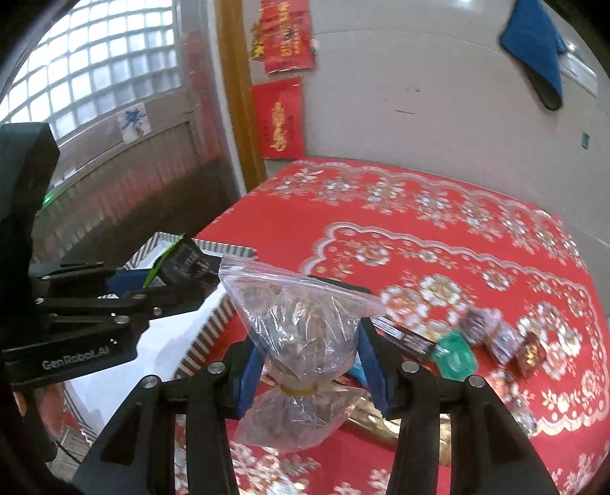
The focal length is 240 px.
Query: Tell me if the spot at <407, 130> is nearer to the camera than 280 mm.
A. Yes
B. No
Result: B
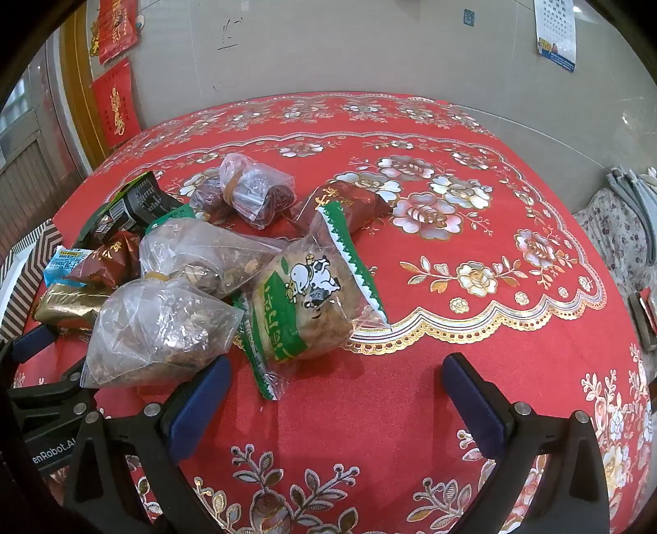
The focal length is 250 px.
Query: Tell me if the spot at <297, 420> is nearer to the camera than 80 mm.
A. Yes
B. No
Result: B
